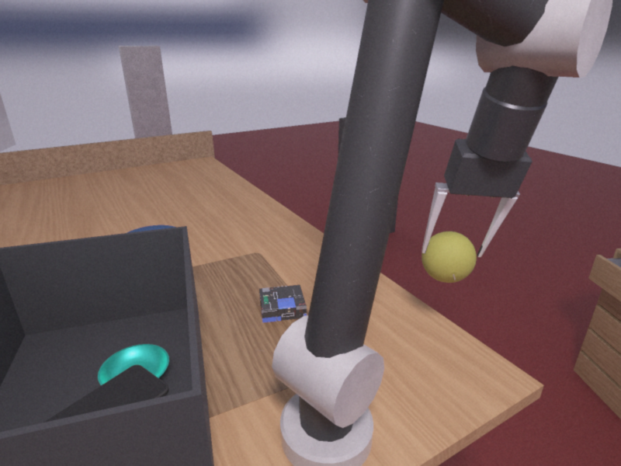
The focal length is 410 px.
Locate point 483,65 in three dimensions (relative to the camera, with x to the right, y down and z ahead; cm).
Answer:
(19.1, -18.5, 45.7)

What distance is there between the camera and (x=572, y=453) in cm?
123.8

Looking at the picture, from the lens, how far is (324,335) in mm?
447

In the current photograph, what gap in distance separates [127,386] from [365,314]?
322mm

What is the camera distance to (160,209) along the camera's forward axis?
4.131ft

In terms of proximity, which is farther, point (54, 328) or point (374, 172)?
point (54, 328)

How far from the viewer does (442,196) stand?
56.9cm

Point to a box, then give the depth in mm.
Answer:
(282, 303), 765 mm

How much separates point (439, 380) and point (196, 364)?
387 mm

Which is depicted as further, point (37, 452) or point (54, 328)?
point (54, 328)

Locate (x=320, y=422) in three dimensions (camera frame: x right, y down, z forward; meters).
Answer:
(0.012, 0.222, 0.484)

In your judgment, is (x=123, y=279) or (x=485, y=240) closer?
(x=485, y=240)

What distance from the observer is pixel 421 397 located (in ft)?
1.977

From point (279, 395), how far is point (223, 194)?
0.888 meters

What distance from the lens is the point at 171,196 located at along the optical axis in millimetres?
1364

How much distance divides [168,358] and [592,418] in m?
1.405

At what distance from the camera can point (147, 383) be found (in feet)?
1.752

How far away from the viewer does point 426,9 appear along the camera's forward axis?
1.192ft
